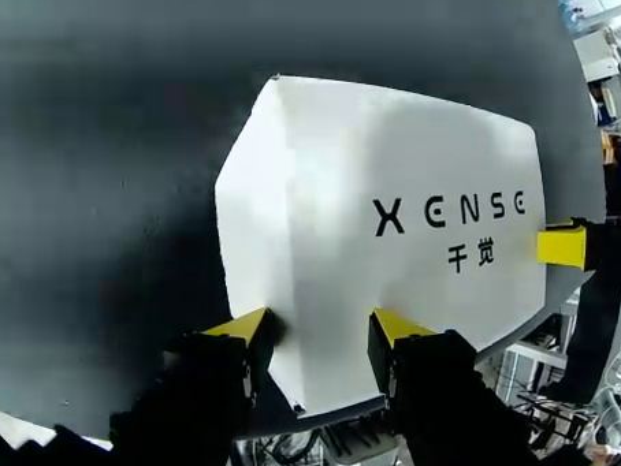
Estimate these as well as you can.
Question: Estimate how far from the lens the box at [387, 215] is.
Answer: 0.11 m

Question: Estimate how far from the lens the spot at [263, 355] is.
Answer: 0.10 m

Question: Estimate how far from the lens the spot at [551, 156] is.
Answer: 0.24 m

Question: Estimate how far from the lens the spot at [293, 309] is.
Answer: 0.10 m

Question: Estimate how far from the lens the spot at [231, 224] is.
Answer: 0.13 m

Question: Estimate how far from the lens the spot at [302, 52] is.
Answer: 0.14 m

